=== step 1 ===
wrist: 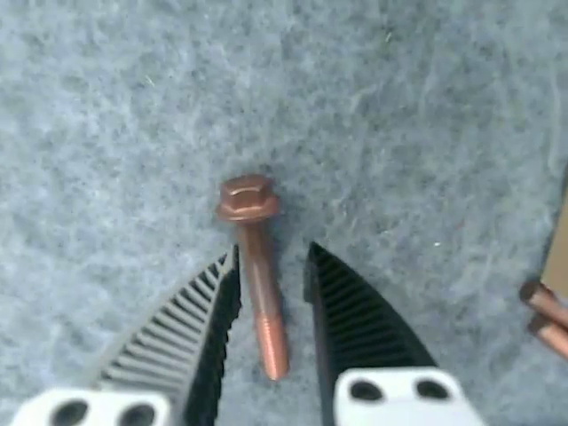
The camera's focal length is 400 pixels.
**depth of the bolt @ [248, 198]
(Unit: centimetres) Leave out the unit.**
11.9

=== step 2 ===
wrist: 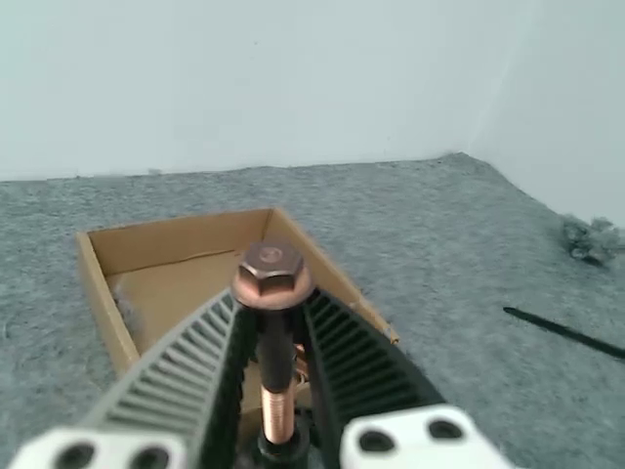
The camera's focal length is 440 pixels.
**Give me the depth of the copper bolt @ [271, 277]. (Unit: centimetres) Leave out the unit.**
10.9

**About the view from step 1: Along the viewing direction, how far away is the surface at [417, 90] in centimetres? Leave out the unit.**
13.2

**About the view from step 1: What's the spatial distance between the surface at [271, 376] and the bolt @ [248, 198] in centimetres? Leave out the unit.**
6.9

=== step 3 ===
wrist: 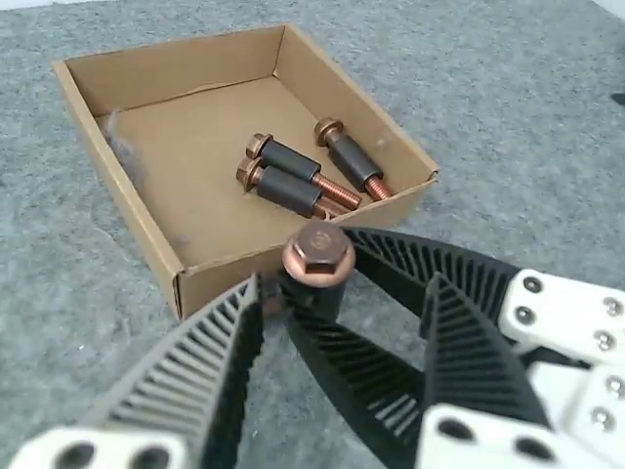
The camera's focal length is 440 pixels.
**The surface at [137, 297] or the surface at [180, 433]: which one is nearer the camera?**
surface at [180, 433]

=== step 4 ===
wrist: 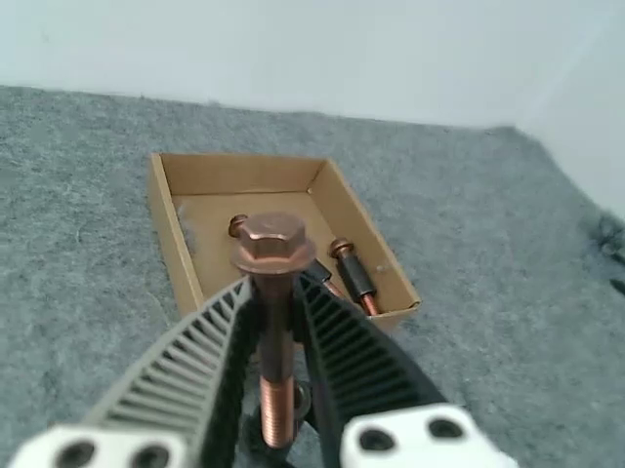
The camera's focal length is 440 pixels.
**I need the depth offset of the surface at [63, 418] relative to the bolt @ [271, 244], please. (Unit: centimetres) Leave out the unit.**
11.5

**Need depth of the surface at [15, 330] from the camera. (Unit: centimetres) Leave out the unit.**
24.3

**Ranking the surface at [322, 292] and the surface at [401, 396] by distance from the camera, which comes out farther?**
surface at [322, 292]

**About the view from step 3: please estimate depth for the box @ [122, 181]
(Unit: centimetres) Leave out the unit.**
21.2

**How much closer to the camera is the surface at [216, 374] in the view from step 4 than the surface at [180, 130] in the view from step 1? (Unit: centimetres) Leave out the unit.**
3.8

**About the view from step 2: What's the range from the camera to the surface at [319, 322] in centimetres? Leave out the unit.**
10.8

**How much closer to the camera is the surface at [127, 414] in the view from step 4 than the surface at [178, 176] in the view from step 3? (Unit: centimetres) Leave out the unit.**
20.2

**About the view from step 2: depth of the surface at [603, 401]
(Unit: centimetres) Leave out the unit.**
32.3

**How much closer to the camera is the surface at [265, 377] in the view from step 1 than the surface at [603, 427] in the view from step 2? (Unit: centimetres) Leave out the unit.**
14.8

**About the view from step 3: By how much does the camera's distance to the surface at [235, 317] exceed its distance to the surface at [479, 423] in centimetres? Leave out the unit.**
3.8

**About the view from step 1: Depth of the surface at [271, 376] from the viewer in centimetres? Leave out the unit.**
14.6

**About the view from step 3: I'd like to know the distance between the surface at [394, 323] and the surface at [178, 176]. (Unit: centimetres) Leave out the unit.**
16.0

